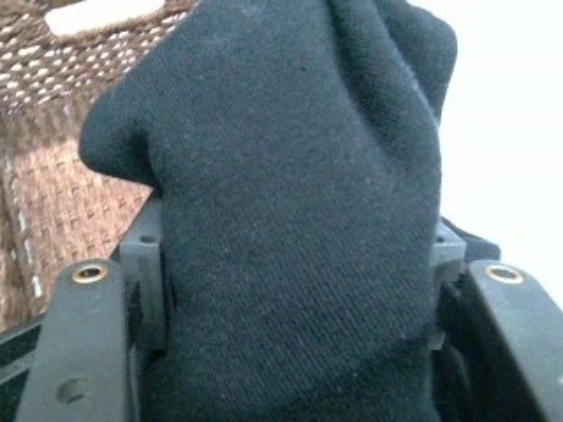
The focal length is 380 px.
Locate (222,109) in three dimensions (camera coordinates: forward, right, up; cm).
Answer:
(8.1, -1.3, 2.2)

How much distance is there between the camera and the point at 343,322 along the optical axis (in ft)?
0.23

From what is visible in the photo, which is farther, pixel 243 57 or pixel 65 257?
pixel 65 257

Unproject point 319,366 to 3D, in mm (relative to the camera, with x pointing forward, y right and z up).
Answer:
(70, 7, -29)

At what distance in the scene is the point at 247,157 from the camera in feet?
0.26

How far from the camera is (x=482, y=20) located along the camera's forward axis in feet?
1.38

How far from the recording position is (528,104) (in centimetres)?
39.3

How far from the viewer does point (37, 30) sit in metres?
0.25

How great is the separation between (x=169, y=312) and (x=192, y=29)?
0.210 feet

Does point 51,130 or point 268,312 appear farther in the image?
point 51,130

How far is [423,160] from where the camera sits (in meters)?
0.08

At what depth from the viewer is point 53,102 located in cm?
31.2

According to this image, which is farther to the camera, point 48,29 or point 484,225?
point 484,225

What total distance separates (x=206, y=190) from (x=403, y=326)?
46 millimetres

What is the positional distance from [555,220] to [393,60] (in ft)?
1.16

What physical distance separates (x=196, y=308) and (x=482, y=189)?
1.128 ft

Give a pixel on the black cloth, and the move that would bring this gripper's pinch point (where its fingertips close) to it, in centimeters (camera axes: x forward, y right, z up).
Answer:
(292, 218), offset (-3.6, 0.1, 0.1)

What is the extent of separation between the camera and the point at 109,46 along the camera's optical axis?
285 millimetres
